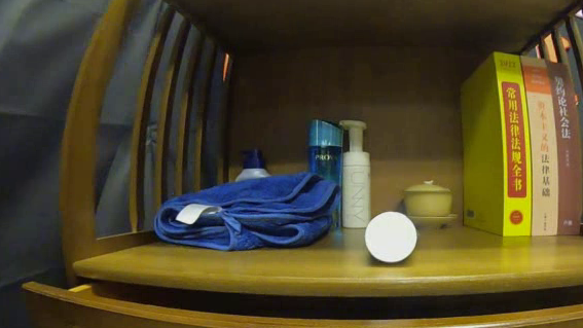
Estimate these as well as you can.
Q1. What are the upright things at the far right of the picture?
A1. Thick books

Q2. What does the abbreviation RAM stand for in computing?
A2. Random access memory

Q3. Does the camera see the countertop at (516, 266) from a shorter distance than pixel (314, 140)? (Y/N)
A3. Y

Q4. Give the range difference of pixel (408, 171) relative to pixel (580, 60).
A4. About 0.238 meters

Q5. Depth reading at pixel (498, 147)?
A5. About 0.398 meters

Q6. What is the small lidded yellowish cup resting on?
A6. A saucer on the wooden shelf

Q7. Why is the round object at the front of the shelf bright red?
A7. The round object at the front of the shelf is actually white, not red.

